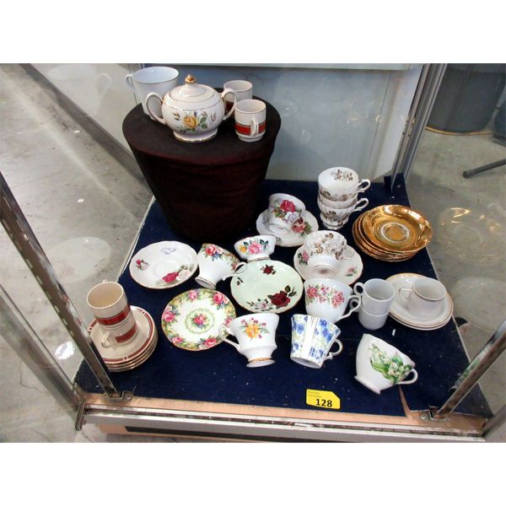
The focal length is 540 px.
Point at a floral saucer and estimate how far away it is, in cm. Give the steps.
Location: (196, 319)
Opposite edges: (165, 335), (230, 302)
Size in the image = √((230 − 165)² + (335 − 302)²) = 73 px
Real size ≈ 12.7 cm
Depth = focal length × real size ÷ size in the image = 540 × 12.7 ÷ 73 = 93.9 cm
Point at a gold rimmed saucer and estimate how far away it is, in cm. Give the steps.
Location: (396, 228)
Opposite edges: (361, 220), (431, 236)
Size in the image = √((431 − 361)² + (236 − 220)²) = 72 px
Real size ≈ 14.8 cm
Depth = focal length × real size ÷ size in the image = 540 × 14.8 ÷ 72 = 111.0 cm
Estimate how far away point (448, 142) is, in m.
1.42
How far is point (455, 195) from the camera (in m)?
1.46
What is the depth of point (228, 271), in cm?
100.0
